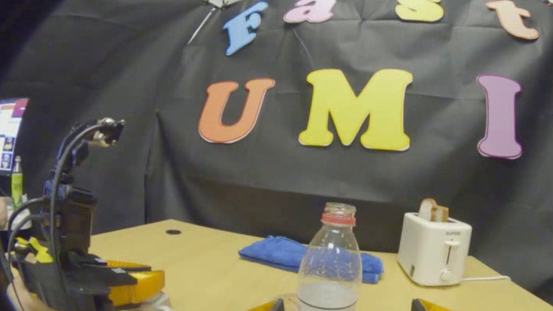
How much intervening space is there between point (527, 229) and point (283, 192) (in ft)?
2.672

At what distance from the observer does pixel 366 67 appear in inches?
31.35

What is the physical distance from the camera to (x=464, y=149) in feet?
1.882

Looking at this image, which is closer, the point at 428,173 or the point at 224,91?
the point at 428,173

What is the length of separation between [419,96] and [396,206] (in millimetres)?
405

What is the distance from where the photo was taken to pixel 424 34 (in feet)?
2.392

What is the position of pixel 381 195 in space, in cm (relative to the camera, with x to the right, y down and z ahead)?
(30.7, 13.1, 68.6)

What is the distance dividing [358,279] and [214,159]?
902 mm

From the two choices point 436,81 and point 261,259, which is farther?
point 436,81

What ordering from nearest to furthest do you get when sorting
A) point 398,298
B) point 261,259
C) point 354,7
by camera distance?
point 398,298
point 261,259
point 354,7

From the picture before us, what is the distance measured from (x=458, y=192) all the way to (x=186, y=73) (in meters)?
1.408

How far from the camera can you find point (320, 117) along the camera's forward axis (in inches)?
32.93

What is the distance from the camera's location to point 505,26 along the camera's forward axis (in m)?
0.542

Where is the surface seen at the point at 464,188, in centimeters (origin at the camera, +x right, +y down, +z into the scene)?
(53.2, 9.4, 56.7)

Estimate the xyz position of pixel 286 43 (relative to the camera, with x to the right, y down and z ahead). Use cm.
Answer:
(0.5, -56.2, 102.0)

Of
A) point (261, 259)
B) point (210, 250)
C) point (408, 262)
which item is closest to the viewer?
point (408, 262)

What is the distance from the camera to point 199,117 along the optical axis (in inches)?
44.85

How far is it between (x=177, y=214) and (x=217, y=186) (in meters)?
0.308

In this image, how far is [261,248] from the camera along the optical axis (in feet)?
2.050

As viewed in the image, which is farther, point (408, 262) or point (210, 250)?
point (210, 250)

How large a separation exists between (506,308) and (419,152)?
536mm

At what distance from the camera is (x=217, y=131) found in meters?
1.054

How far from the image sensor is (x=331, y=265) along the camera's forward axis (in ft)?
0.624
